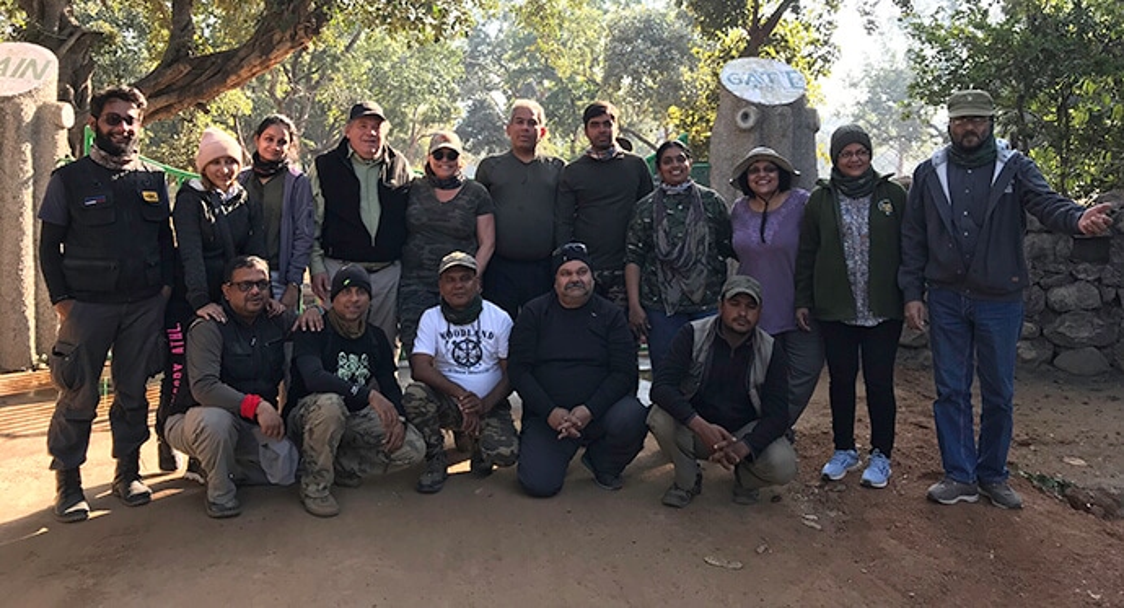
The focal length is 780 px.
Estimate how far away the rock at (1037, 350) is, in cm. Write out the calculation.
Endpoints: (1017, 352), (1053, 352)
Physical span ≈ 32.3 cm
Apparent span = 1053 - 1017 = 36 px
Depth = focal length * physical span / apparent span = 780 * 32.3 / 36 = 699.8 cm
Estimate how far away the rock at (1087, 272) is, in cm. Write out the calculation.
Endpoints: (1071, 270), (1105, 274)
Physical span ≈ 29.8 cm
Apparent span = sqrt((1105 - 1071)^2 + (274 - 270)^2) = 34 px
Depth = focal length * physical span / apparent span = 780 * 29.8 / 34 = 683.6 cm
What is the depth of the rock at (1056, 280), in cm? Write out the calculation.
Endpoints: (1034, 284), (1069, 274)
Physical span ≈ 32.1 cm
Apparent span = sqrt((1069 - 1034)^2 + (284 - 274)^2) = 36 px
Depth = focal length * physical span / apparent span = 780 * 32.1 / 36 = 695.5 cm
